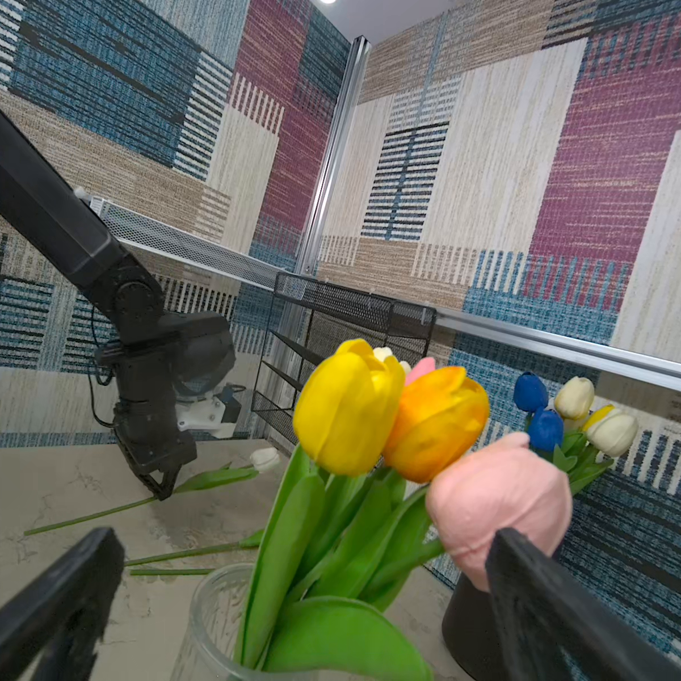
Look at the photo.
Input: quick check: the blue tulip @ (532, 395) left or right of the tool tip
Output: Right for the blue tulip @ (532, 395).
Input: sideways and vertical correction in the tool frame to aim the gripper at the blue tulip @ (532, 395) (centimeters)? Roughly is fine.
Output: Shift 26 cm right and 16 cm down.
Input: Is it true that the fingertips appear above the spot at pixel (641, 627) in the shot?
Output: Yes.
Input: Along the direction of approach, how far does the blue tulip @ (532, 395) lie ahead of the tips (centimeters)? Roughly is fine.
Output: Something like 29 cm.
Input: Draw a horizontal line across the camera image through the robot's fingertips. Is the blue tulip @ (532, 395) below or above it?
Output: The blue tulip @ (532, 395) appears above the robot's fingertips in the camera image.
